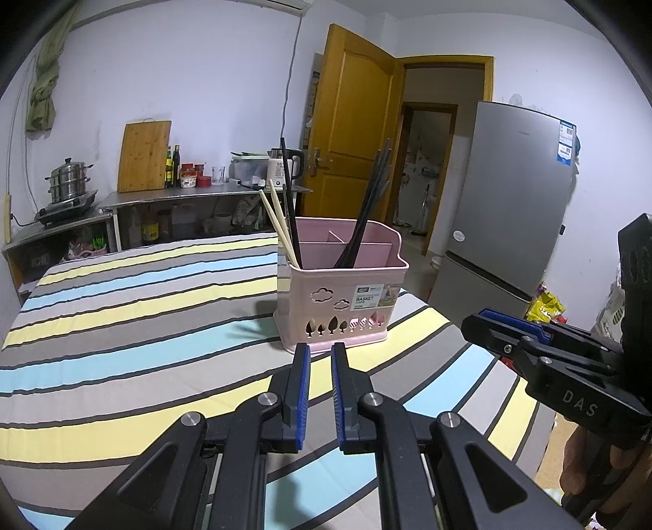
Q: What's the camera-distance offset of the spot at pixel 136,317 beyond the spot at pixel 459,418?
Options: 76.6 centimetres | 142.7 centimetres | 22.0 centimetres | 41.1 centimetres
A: 22.0 centimetres
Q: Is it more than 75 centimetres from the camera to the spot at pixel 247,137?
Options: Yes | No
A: Yes
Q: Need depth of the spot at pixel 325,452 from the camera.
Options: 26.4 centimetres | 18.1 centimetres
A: 18.1 centimetres
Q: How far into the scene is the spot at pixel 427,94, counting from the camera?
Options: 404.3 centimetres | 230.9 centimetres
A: 230.9 centimetres
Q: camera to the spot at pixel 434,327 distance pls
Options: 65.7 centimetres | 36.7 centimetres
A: 36.7 centimetres
